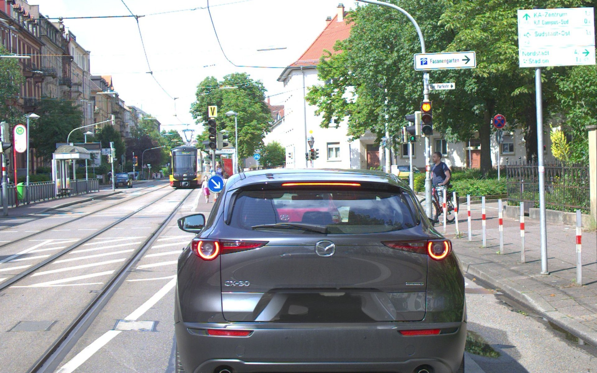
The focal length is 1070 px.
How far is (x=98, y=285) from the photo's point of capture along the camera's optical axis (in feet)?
45.8

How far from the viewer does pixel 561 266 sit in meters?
15.3

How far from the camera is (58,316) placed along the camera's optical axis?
11.2 meters

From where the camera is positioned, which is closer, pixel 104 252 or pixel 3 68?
pixel 104 252

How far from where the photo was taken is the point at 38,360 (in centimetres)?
858

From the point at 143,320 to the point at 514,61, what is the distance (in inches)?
911

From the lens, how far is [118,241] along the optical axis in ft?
73.7

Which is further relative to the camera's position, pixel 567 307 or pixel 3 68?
pixel 3 68

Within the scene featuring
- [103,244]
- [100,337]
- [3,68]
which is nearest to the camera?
[100,337]

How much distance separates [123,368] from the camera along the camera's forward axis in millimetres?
8267

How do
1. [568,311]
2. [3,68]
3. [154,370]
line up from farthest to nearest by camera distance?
[3,68] → [568,311] → [154,370]

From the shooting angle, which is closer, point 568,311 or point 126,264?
point 568,311

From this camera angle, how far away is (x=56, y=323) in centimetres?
1072

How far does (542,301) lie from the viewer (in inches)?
481

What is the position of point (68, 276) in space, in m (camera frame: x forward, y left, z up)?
(15.29, 3.27, -1.34)

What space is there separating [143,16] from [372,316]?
78.2 ft

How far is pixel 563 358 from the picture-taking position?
897cm

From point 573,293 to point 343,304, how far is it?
22.8ft

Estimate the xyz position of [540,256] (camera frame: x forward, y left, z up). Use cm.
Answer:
(1693, -389, -116)

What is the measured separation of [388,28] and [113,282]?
33.1m

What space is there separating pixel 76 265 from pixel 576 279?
784 centimetres

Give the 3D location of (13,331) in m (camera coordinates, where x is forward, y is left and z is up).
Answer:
(10.09, 2.68, -1.40)

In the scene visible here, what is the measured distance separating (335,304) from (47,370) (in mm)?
3114
